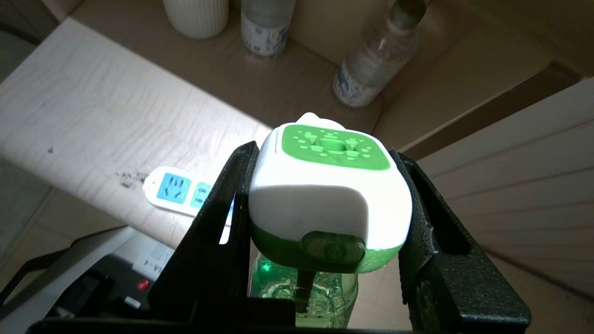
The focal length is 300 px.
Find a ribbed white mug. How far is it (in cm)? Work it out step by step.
Location: (198, 16)
Opposite edges: (169, 19), (227, 19)
Apparent size = 227 - 169 = 58 px
True size ≈ 8.6 cm
Depth = focal length · true size / apparent size = 300 · 8.6 / 58 = 44.5 cm
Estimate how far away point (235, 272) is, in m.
0.075
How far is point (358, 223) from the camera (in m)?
0.079
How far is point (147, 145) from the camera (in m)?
0.415
